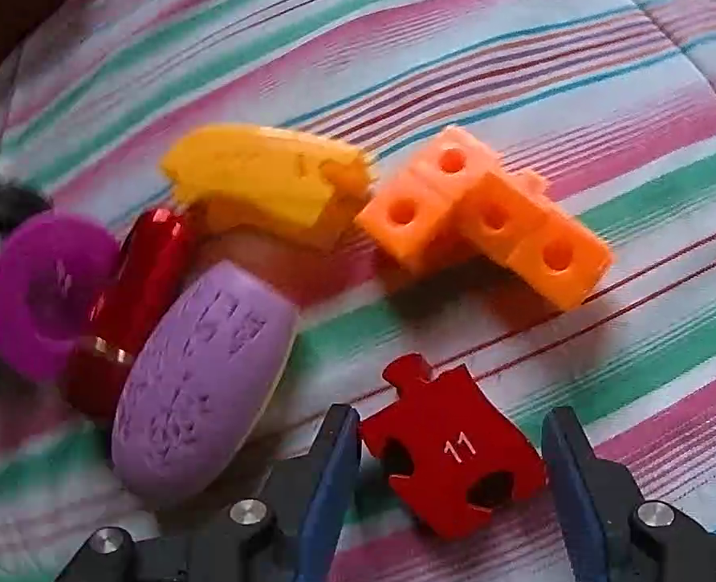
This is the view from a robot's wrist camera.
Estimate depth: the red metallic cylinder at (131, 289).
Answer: about 14.5 centimetres
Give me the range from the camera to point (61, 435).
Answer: about 15.9 centimetres
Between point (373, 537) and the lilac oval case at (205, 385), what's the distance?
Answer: about 5.9 centimetres
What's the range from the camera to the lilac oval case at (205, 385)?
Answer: about 12.2 centimetres
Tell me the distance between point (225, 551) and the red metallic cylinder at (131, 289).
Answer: about 9.9 centimetres
